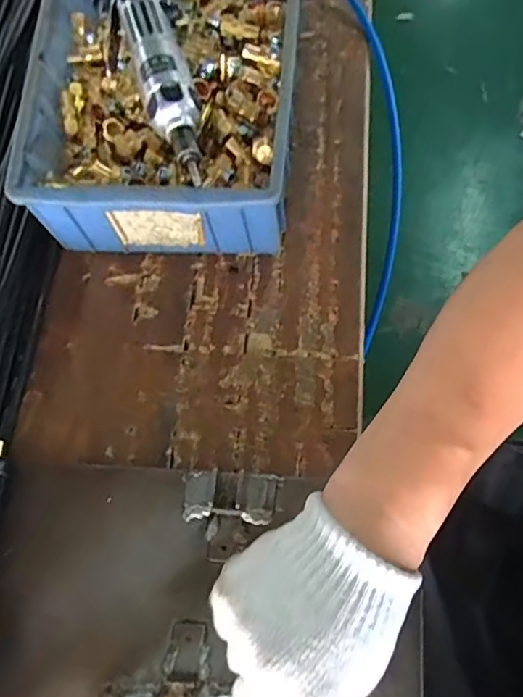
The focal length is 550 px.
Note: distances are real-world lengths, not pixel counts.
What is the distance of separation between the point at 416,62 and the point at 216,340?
1416 mm

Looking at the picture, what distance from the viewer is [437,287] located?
1328 mm

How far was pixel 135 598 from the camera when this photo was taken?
36.6cm

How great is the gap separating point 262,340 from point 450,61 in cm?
140.2

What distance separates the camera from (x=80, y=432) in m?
0.436

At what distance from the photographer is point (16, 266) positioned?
481 mm

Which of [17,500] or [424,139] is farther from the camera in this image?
[424,139]

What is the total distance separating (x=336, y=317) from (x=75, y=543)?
26.4cm

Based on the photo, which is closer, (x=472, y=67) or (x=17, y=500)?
(x=17, y=500)

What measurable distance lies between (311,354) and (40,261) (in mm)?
244

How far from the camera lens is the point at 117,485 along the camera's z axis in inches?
15.77

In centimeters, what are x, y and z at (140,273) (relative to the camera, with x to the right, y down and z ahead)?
(-10.3, -6.2, 49.2)

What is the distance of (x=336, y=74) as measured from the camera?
0.555 m

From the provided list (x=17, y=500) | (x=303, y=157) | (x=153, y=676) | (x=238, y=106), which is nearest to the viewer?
(x=153, y=676)

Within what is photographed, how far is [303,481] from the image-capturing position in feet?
1.268

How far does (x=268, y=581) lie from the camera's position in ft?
0.861

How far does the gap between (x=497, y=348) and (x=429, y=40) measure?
156.5 cm

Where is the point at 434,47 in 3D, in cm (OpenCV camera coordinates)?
(47.3, -80.8, 155.3)

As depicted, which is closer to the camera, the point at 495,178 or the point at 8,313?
the point at 8,313

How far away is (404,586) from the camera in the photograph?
0.846 feet

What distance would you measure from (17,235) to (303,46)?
33.5 cm

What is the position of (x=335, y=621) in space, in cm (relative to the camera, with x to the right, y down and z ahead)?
(3.5, 13.0, 24.3)

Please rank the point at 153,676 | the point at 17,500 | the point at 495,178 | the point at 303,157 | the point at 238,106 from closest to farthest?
the point at 153,676 < the point at 17,500 < the point at 238,106 < the point at 303,157 < the point at 495,178
